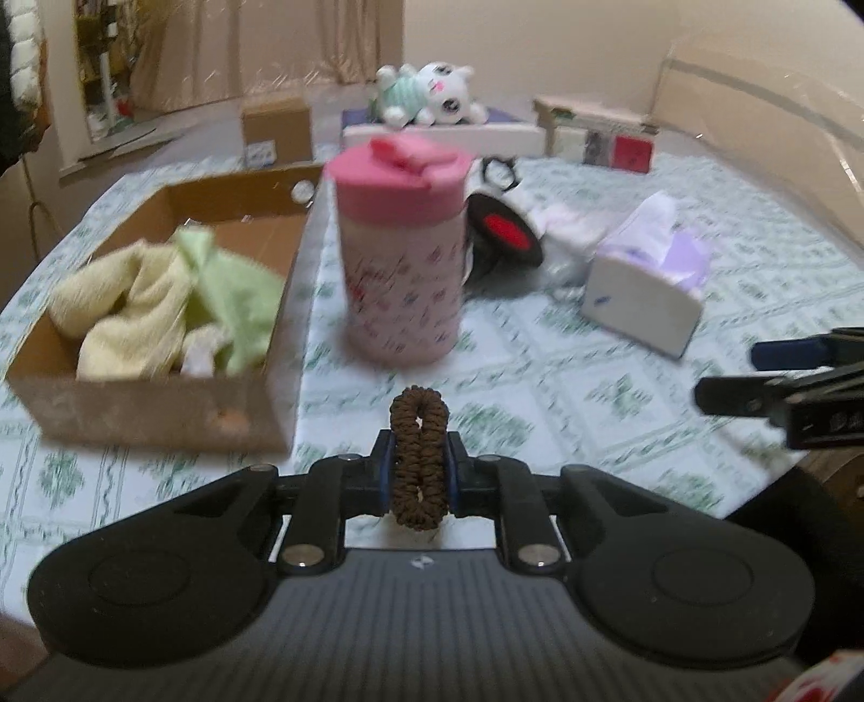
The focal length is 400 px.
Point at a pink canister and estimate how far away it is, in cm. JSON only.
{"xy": [400, 186], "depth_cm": 19.8}
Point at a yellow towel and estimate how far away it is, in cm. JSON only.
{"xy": [145, 278], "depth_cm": 23.6}
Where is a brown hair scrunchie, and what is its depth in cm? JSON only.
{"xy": [412, 510], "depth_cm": 12.2}
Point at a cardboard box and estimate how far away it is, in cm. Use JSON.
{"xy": [277, 130], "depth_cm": 58.3}
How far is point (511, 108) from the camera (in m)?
1.100
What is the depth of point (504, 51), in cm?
124.3
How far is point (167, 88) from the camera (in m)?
1.533
